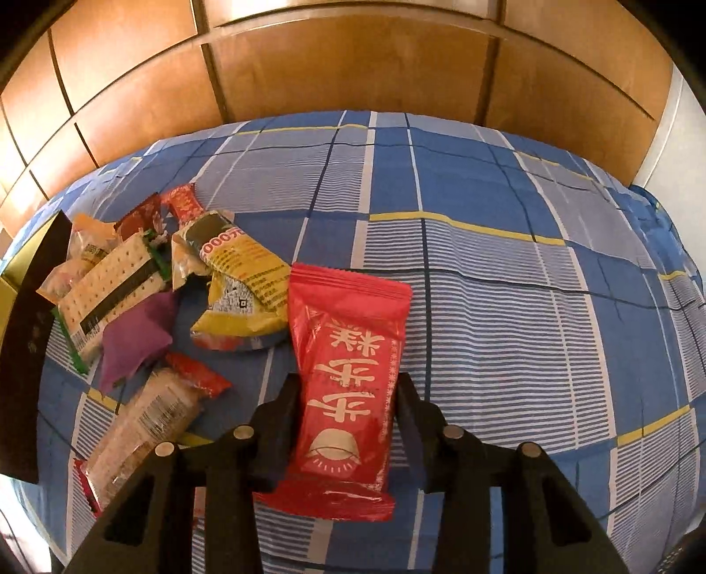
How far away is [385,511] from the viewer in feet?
0.258

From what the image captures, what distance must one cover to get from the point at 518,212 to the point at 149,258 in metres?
0.278

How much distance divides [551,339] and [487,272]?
59mm

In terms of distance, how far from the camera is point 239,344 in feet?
0.396

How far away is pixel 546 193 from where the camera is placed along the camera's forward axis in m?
0.201

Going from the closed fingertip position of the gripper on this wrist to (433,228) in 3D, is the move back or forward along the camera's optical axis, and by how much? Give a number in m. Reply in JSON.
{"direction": "forward", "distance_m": 0.043}

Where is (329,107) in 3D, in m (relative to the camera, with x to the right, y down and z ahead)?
(-0.025, -0.287, 0.311)

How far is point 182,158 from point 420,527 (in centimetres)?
40.1

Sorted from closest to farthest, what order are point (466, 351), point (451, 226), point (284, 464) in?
point (284, 464) < point (466, 351) < point (451, 226)

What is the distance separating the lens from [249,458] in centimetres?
6.6

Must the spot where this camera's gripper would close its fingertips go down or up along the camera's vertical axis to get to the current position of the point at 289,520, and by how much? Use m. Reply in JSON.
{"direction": "down", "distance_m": 0.055}

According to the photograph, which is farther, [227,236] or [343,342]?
[227,236]

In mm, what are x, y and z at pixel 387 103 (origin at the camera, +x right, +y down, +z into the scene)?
(56, -288, 299)

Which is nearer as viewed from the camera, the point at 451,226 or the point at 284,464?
the point at 284,464

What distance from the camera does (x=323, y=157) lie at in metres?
0.223

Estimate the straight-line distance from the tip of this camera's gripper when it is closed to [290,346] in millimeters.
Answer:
35

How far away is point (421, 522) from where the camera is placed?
86 millimetres

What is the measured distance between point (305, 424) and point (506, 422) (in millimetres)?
95

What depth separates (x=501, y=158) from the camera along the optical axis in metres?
0.228

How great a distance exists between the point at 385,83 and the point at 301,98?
0.395 feet

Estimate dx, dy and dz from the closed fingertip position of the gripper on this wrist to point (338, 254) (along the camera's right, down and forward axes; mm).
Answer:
(-7, -69, 34)

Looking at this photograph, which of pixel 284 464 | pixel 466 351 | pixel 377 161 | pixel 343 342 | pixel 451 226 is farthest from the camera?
pixel 377 161

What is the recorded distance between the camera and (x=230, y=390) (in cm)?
12.2

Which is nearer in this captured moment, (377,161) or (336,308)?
(336,308)

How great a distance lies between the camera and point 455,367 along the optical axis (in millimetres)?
124

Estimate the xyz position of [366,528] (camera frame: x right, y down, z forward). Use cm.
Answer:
(0.8, 9.3, 8.7)

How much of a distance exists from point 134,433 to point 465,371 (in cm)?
16.3
